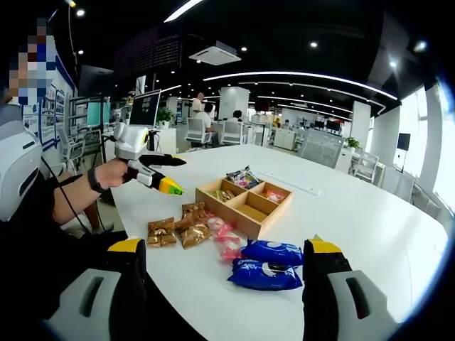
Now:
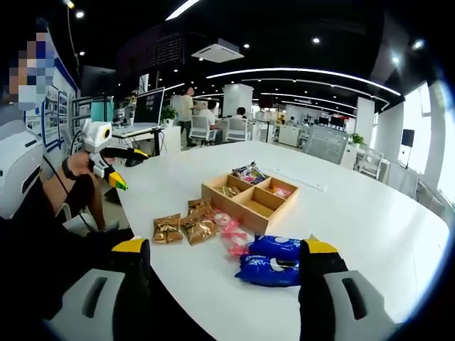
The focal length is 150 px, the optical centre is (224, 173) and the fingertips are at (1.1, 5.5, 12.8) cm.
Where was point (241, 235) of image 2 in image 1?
[234, 239]
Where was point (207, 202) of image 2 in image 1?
[200, 206]
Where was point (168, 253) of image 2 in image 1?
[161, 256]
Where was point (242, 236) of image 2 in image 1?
[235, 241]
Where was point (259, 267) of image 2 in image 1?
[251, 271]
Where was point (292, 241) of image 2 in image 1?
[284, 245]
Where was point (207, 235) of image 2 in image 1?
[200, 239]
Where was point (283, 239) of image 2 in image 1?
[275, 243]
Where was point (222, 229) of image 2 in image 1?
[215, 233]
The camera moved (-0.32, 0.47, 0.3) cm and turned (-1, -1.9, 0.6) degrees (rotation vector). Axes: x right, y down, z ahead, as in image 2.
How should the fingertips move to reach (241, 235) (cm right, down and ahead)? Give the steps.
In image 1: (234, 239)
Lens distortion: small
Without the rotation = (234, 239) rotated by (1, 1.9, -0.6) degrees = (240, 236)
Disparity in x = 240 - 241 = -1 px, too small to triangulate
Depth: about 28.2 cm
Right of the camera: about 3.4 cm
Down from the camera: about 12.4 cm
From the fingertips = (right, down, depth) - fingertips = (3.4, 12.4, 28.2) - (1.1, 5.5, 12.8) = (2.3, 6.9, 15.4) cm
Between the fingers? no
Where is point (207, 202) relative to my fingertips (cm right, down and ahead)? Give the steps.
In image 1: (200, 206)
Lens distortion: small
Without the rotation = (200, 206) rotated by (1, 1.9, -0.6) degrees = (205, 203)
Disparity in x = 205 - 207 = -2 px, too small to triangulate
Depth: about 34.8 cm
Right of the camera: about -4.1 cm
Down from the camera: about 7.0 cm
From the fingertips = (right, down, depth) - fingertips = (-4.1, 7.0, 34.8) - (1.1, 5.5, 12.8) = (-5.2, 1.5, 22.0) cm
Between the fingers? no
